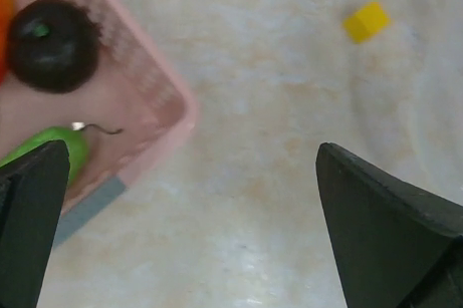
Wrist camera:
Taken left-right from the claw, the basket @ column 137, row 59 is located 0.035 m to the left.
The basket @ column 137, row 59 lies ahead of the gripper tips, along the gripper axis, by 0.124 m.
